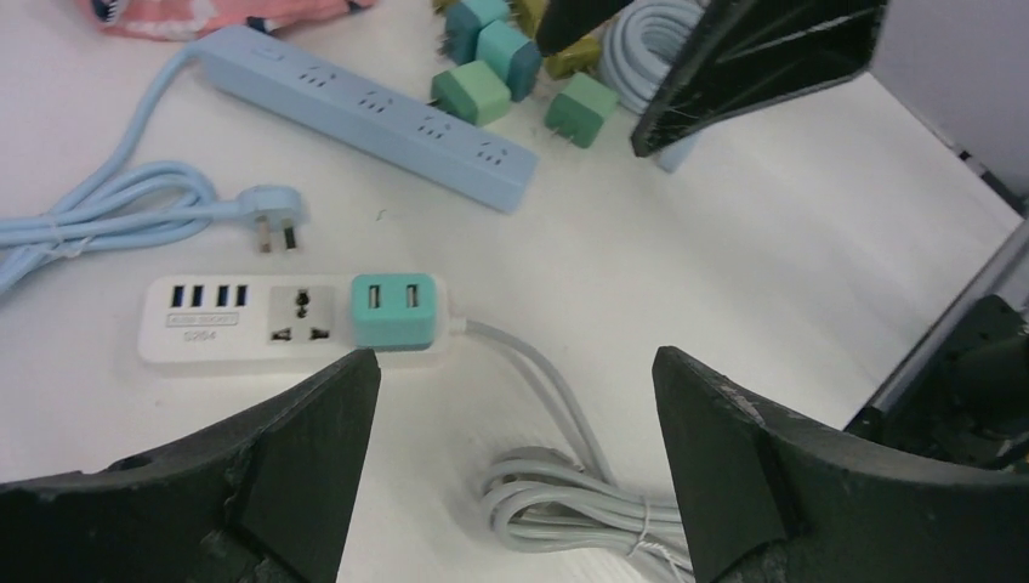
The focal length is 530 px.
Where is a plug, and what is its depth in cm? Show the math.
Location: (391, 296)
Endpoints: (351, 312), (436, 312)
Size in pixels = 436 − 351 = 85 px
True size ≈ 3.9 cm
Depth = focal length × true size / size in pixels = 530 × 3.9 / 85 = 24.3 cm
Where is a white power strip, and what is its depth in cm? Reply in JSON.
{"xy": [226, 324], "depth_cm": 27.5}
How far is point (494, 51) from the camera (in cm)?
38.3
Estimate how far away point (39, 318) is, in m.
0.284
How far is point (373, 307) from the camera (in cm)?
24.9
